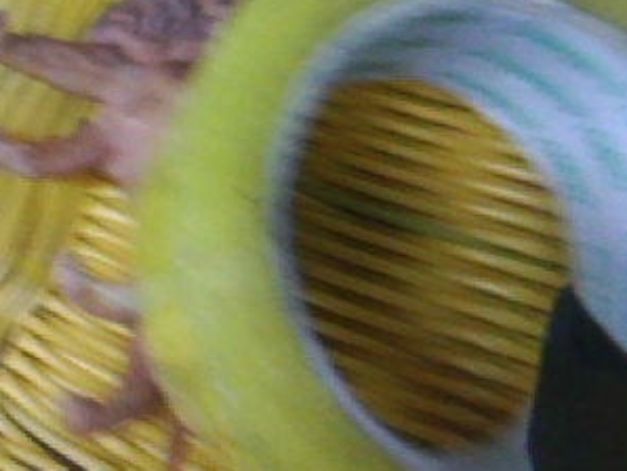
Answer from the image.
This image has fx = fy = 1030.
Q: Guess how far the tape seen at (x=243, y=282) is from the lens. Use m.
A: 0.161 meters
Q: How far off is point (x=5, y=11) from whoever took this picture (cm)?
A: 22.2 centimeters
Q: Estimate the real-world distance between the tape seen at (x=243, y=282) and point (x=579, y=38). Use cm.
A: 8.0 centimeters
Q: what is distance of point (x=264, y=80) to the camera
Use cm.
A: 16.6 centimeters
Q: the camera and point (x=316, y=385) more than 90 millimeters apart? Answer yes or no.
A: yes
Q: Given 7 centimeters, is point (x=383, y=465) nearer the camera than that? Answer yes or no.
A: no
